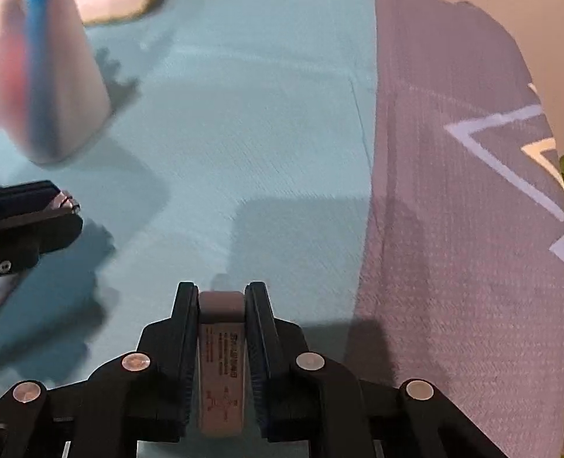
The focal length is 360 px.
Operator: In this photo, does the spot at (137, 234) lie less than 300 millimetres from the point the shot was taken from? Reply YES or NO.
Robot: YES
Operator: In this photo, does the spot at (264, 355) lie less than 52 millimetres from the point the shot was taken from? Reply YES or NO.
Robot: NO
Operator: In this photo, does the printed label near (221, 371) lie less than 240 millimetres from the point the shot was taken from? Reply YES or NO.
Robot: YES
